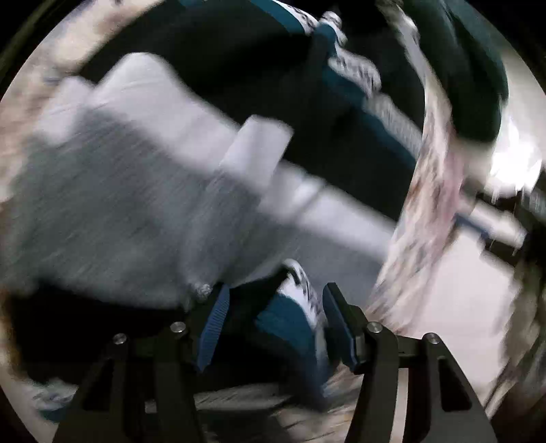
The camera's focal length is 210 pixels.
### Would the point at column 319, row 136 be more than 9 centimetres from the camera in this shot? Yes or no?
Yes

